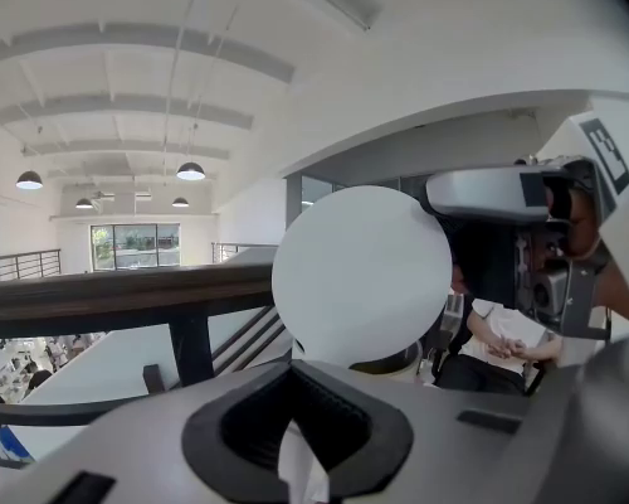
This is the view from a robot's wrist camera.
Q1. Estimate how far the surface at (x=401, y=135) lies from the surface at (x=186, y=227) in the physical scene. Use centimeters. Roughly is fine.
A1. 627 centimeters

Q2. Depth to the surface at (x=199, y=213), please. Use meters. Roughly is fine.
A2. 5.53 meters

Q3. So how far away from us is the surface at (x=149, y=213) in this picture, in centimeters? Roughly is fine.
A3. 447 centimeters

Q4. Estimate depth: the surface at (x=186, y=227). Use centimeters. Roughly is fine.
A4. 528 centimeters

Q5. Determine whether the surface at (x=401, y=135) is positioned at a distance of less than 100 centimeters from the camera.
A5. nope

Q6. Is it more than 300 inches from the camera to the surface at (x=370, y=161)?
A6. nope

